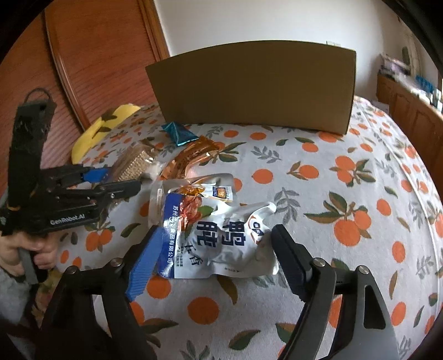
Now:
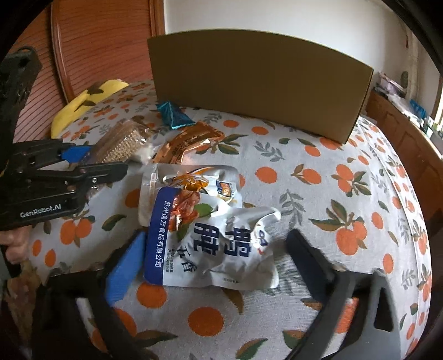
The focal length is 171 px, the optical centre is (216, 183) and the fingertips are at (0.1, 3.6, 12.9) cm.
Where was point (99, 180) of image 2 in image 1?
[117, 195]
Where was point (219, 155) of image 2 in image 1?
[219, 164]
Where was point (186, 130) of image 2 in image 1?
[189, 146]
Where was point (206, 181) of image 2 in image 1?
[203, 188]
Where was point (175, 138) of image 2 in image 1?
[179, 155]
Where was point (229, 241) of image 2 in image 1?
[225, 233]
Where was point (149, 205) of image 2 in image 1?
[157, 213]
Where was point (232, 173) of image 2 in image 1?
[228, 179]
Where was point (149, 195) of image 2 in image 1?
[156, 206]
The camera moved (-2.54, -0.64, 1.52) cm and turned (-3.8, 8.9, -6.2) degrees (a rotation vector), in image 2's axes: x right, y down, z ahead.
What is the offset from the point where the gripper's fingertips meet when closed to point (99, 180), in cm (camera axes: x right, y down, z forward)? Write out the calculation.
Match in image 1: (117, 195)
Lens distortion: too large to triangulate
Depth by eye ≈ 11.6 cm
Right of the camera ≈ -9.5 cm
Down from the camera ≈ -0.2 cm
From the fingertips = (right, down, depth) - fingertips = (-9.5, -0.2, 11.6) - (0.1, 3.6, 12.9) = (-9.6, -3.8, -1.3) cm
Between the fingers? no
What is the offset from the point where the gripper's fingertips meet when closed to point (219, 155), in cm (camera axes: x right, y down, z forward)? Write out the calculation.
Match in image 1: (219, 164)
Lens distortion: small
Without the rotation = (219, 164) rotated by (3.8, -8.9, 6.2) degrees = (195, 151)
Shift in x = 195 - 219 = -24 px
Pixels from centre = 195 - 216 = -21 px
Depth = (focal length × move right - pixels from centre × move ahead) / shift = (171 × (-2.54) - (-21) × 1.52) / (-24) = (-434.34 - (-31.92)) / (-24) = -402.42 / (-24) = 16.8 cm
Right of the camera = (x - centre x) × depth / focal length = (219 - 216) × 16.8 / 171 = 0.3 cm
Down from the camera = (y - centre y) × depth / focal length = (155 - 183) × 16.8 / 171 = -2.8 cm
From the fingertips = (right, down, depth) - fingertips = (0.3, -2.8, 16.8) - (0.1, 3.6, 12.9) = (0.2, -6.4, 3.9) cm
Between the fingers? no
